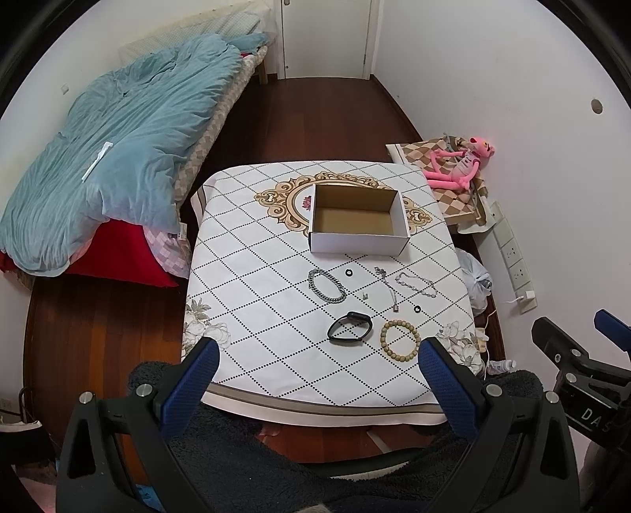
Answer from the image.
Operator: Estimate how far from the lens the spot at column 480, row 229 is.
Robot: I'd estimate 82.0 centimetres.
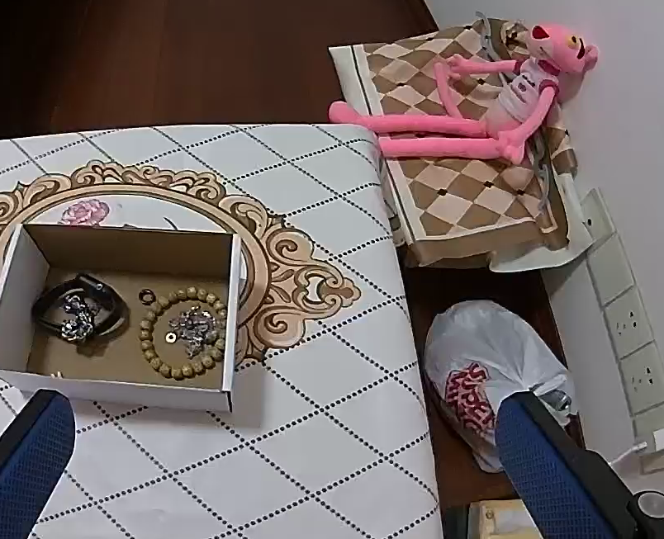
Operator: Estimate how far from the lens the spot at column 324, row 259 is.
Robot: I'd estimate 45.5 centimetres.
